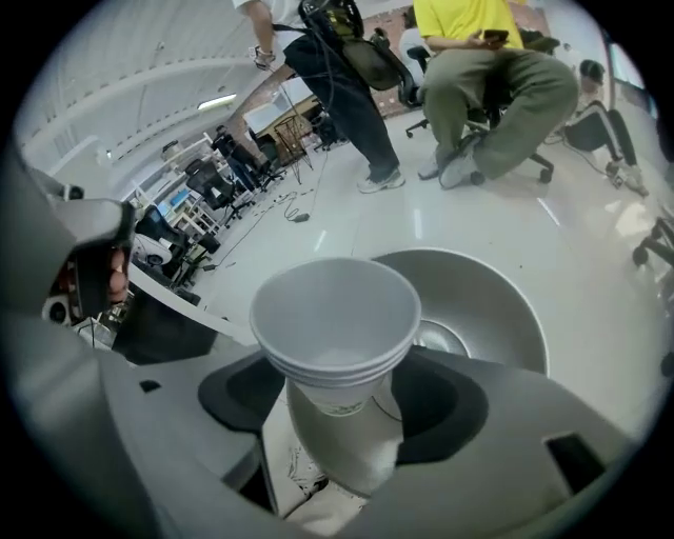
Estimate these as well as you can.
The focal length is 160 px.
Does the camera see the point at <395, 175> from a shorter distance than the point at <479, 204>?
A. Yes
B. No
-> B
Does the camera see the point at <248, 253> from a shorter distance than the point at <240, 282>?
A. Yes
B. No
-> B
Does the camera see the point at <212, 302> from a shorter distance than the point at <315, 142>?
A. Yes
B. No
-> A
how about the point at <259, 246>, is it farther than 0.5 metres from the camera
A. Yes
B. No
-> A
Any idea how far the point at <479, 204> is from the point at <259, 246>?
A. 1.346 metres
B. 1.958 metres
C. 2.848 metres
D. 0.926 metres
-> A
